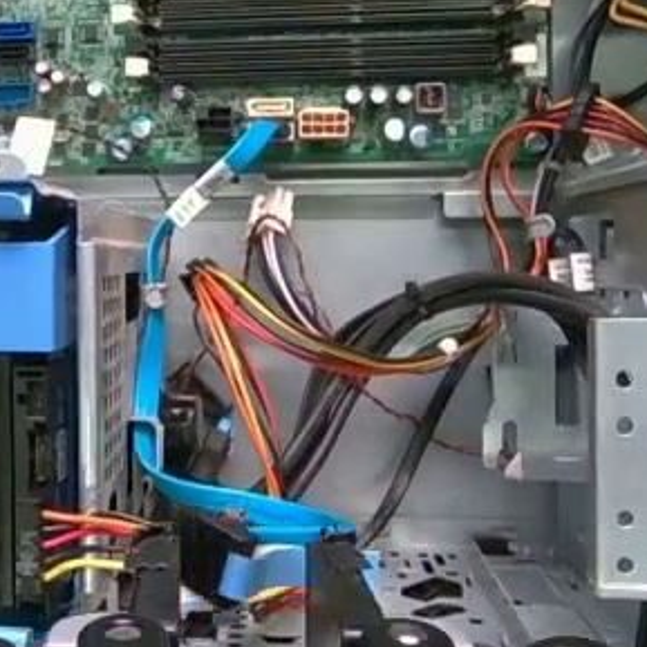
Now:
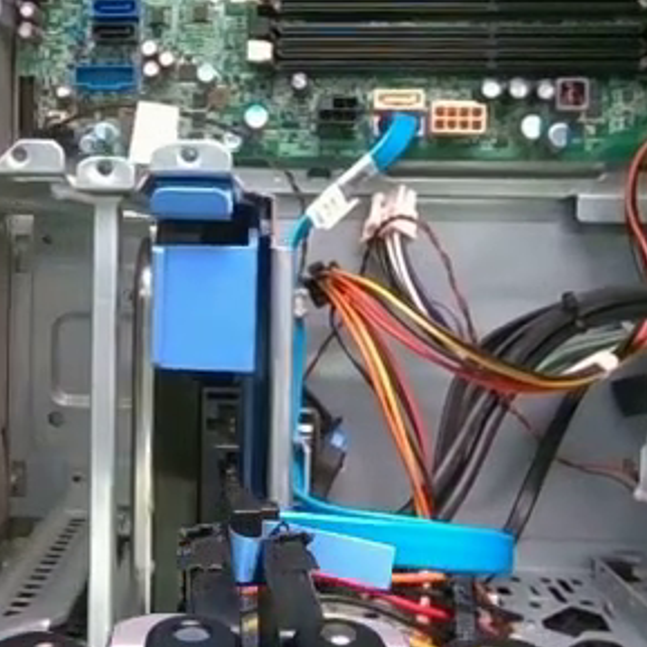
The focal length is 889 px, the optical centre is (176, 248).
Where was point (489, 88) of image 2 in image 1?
[351, 94]
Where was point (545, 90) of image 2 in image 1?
[403, 95]
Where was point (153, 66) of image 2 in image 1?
[45, 83]
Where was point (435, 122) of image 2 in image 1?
[302, 127]
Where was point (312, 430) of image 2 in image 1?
[190, 415]
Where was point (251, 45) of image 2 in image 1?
[129, 62]
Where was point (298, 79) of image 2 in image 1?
[177, 91]
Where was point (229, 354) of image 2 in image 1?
[30, 337]
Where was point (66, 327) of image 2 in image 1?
out of view
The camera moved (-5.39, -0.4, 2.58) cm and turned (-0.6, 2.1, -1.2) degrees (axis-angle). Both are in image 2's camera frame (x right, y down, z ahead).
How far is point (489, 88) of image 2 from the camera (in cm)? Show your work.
Match in image 1: (351, 94)
Lens distortion: small
Without the rotation = (351, 94) rotated by (0.6, -2.1, 1.2) degrees = (321, 89)
Shift in x = 321 - 489 = -168 px
Pixels from centre = 321 - 176 = 145 px
Depth = (focal length * move right - pixels from centre * move ahead) / shift = (889 * (-5.39) - 145 * 2.58) / (-168) = (-4791.71 - 374.1) / (-168) = -5165.81 / (-168) = 30.7 cm
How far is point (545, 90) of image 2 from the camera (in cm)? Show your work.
Match in image 1: (403, 95)
Lens distortion: small
Without the rotation = (403, 95) rotated by (0.6, -2.1, 1.2) degrees = (372, 91)
Shift in x = 372 - 545 = -173 px
Pixels from centre = 372 - 176 = 196 px
Depth = (focal length * move right - pixels from centre * move ahead) / shift = (889 * (-5.39) - 196 * 2.58) / (-173) = (-4791.71 - 505.68) / (-173) = -5297.39 / (-173) = 30.6 cm
